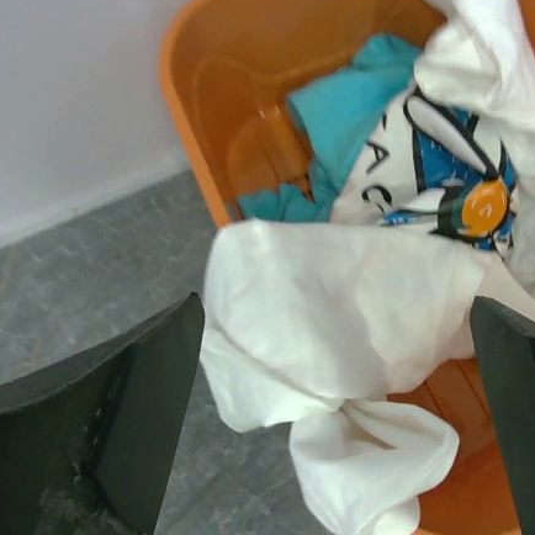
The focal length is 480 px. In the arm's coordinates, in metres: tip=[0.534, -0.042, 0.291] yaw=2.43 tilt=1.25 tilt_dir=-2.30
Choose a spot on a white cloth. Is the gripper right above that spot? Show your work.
White cloth: at (332, 318)
Going straight down, the gripper lands at: (328, 356)
Gap right in the image ≈ 0.002 m
Gap up in the image ≈ 0.022 m
Image right, in the arm's axes = (cos(yaw), sin(yaw)) = (cos(2.43), sin(2.43)) = (-0.757, 0.653)
Image up, in the arm's axes = (-sin(yaw), cos(yaw)) = (-0.653, -0.757)
Move = gap right × image right + gap up × image up = 0.002 × (-0.757, 0.653) + 0.022 × (-0.653, -0.757) = (-0.016, -0.015) m
Target = tip + move = (0.534, -0.042) + (-0.016, -0.015) = (0.518, -0.057) m
Length of the move = √((-0.016)² + (-0.015)²) = 0.022 m
Lined up (within 0.02 m)? 0.022 ≥ 0.02, so no
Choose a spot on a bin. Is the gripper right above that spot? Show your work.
Bin: at (276, 28)
Going straight down, the gripper lands at: (328, 356)
Gap right in the image ≈ -0.040 m
Gap up in the image ≈ 0.260 m
Image right, in the arm's axes = (cos(yaw), sin(yaw)) = (cos(2.43), sin(2.43)) = (-0.757, 0.653)
Image up, in the arm's axes = (-sin(yaw), cos(yaw)) = (-0.653, -0.757)
Move = gap right × image right + gap up × image up = -0.040 × (-0.757, 0.653) + 0.260 × (-0.653, -0.757) = (-0.140, -0.223) m
Target = tip + move = (0.534, -0.042) + (-0.140, -0.223) = (0.394, -0.265) m
Length of the move = √((-0.140)² + (-0.223)²) = 0.263 m
Lined up (within 0.02 m)? 0.263 ≥ 0.02, so no
